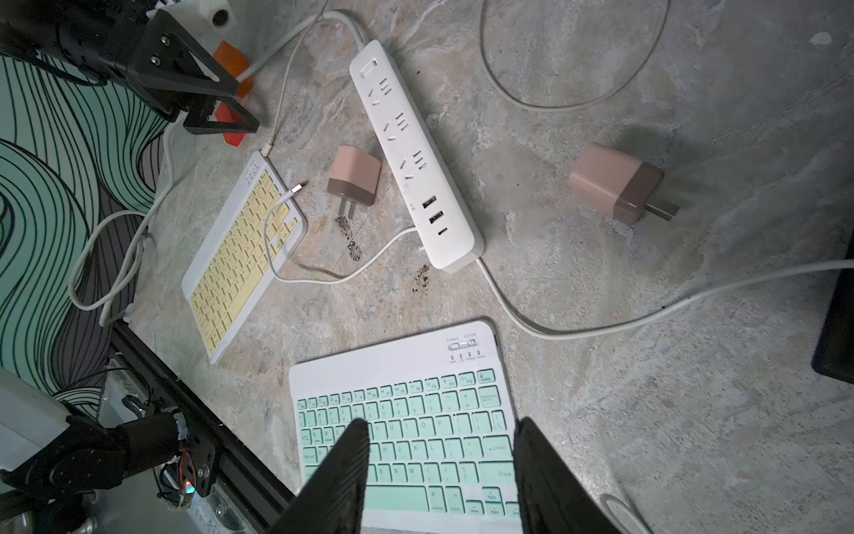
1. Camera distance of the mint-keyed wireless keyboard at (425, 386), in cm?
26.1 cm.
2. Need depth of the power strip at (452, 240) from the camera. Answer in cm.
23.3 cm.
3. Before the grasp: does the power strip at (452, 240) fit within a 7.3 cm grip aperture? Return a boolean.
True
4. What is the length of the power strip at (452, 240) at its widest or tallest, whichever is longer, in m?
0.216 m.
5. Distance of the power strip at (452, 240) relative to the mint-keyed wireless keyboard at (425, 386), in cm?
12.2 cm.
